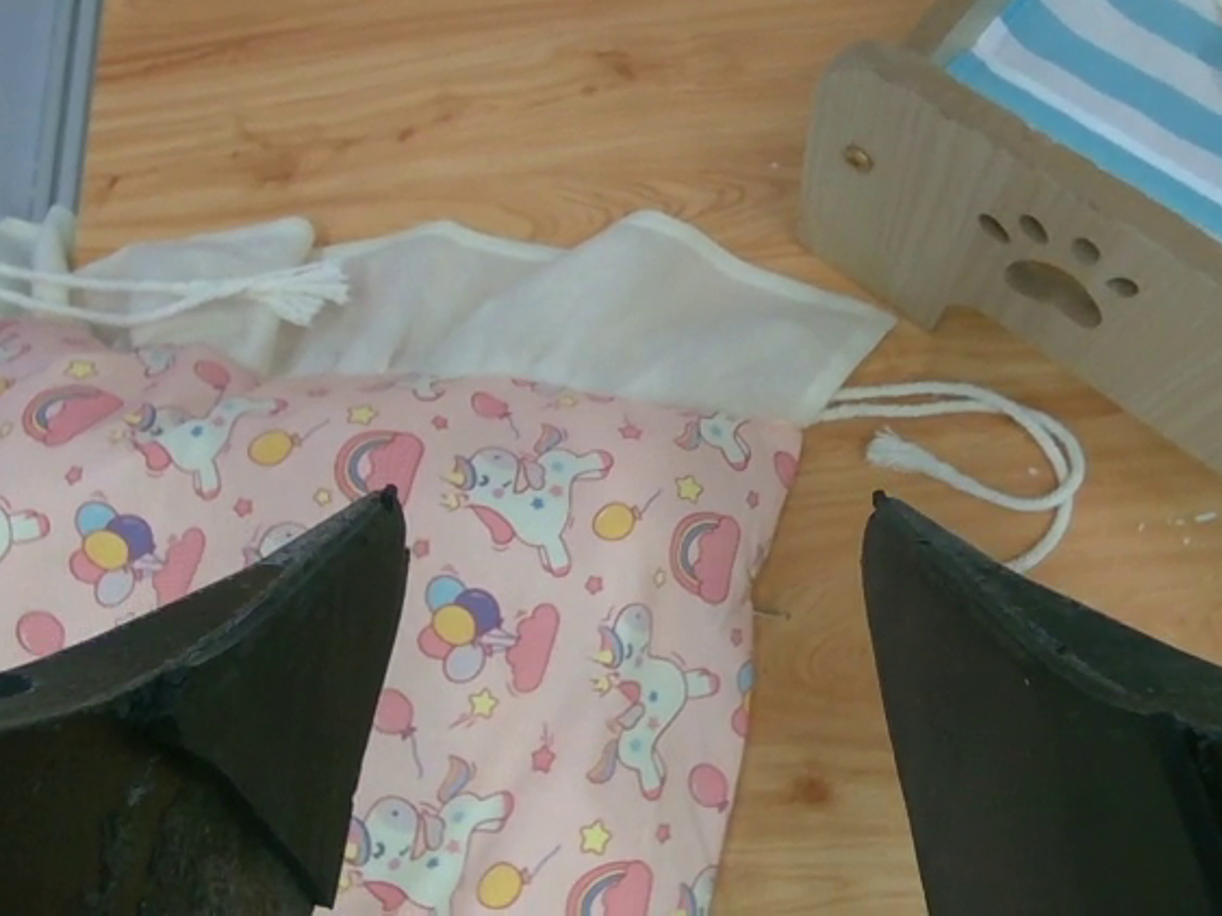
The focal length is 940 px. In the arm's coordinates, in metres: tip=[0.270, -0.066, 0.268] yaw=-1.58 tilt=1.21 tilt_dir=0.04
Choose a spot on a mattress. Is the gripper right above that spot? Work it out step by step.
Mattress: pixel (1108, 57)
Going straight down, the gripper lands at: (705, 630)
Offset right in the image ≈ 0.153 m
Offset up in the image ≈ 0.200 m
Image right, in the arm's axes = (cos(yaw), sin(yaw)) = (cos(-1.58), sin(-1.58)) = (-0.009, -1.000)
Image up, in the arm's axes = (-sin(yaw), cos(yaw)) = (1.000, -0.009)
Move = offset right × image right + offset up × image up = 0.153 × (-0.009, -1.000) + 0.200 × (1.000, -0.009) = (0.199, -0.155) m
New position = tip + move = (0.270, -0.066) + (0.199, -0.155) = (0.469, -0.221) m
Distance to move = √(0.199² + (-0.155)²) = 0.252 m
Lined up (within 0.02 m)? 0.252 ≥ 0.02, so no
